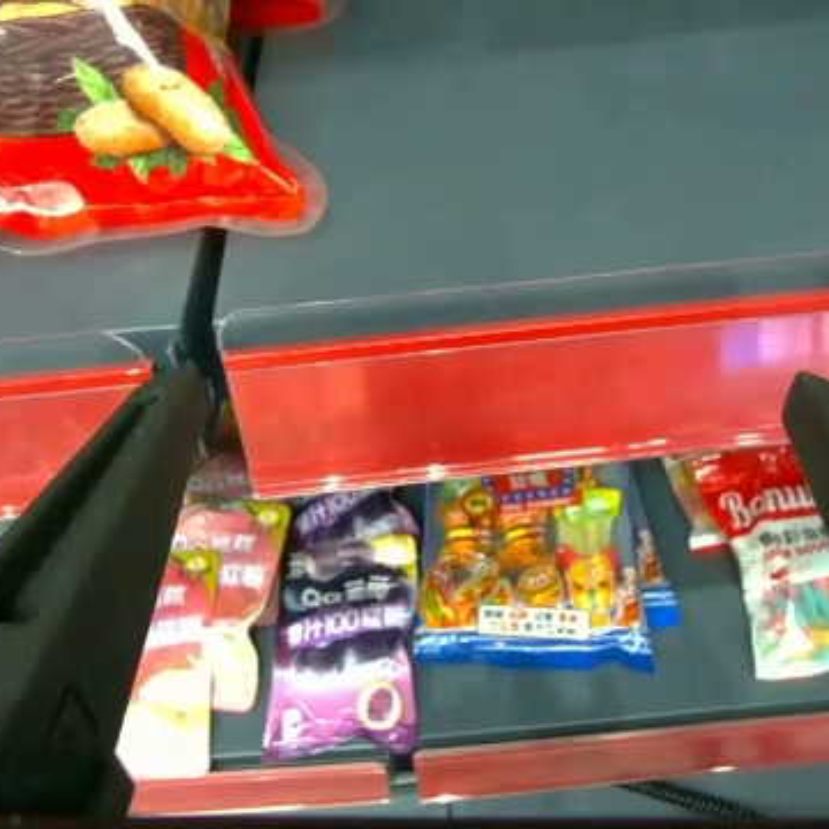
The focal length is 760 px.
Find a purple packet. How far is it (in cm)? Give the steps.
Location: (339, 678)
Endpoints: (340, 544), (340, 742)
Span in pixels = 742 - 544 = 198 px
True span ≈ 13.3 cm
Depth = focal length * true span / span in pixels = 760 * 13.3 / 198 = 51.1 cm
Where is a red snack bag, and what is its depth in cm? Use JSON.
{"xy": [21, 125], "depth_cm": 19.3}
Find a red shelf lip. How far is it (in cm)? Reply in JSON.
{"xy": [528, 767], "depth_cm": 46.6}
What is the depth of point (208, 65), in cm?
20.2
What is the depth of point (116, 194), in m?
0.193
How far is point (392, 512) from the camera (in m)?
0.550
